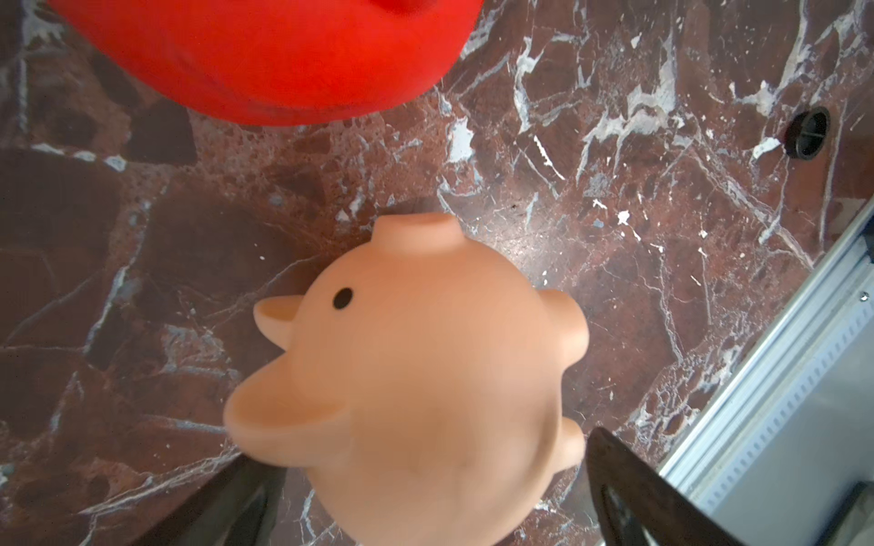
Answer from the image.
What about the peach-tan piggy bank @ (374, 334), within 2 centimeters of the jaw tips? no
